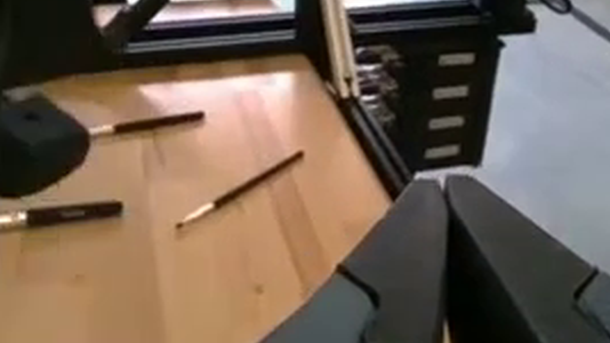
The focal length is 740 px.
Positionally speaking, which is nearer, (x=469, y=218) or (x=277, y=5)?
(x=469, y=218)

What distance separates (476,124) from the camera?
0.91m

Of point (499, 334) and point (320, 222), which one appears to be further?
point (320, 222)

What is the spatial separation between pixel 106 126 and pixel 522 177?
160.5cm

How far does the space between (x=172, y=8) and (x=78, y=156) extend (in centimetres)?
53.5

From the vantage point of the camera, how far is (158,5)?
0.75 metres

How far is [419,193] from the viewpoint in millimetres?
100

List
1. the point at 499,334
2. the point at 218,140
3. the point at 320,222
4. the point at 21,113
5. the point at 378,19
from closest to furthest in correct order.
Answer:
the point at 499,334
the point at 21,113
the point at 320,222
the point at 218,140
the point at 378,19

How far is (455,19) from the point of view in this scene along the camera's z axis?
0.85 metres

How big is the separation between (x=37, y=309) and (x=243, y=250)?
0.14 meters

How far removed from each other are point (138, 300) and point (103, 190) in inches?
5.13

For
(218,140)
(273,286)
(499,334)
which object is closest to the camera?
(499,334)

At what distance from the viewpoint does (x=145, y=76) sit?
0.77 meters

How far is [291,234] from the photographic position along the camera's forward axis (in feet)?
1.86

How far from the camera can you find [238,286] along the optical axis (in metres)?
0.52

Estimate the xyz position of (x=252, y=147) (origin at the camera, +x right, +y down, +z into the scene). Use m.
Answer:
(-0.046, -0.023, 0.666)

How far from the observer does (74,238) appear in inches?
22.00

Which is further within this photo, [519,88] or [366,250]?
[519,88]

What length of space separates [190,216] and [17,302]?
0.447 ft

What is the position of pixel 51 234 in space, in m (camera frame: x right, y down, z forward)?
(-0.185, 0.045, 0.563)

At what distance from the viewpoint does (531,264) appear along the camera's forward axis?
78 mm

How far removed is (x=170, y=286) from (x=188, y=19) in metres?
0.42

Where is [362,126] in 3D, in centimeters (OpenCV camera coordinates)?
(5.4, -4.2, 69.1)
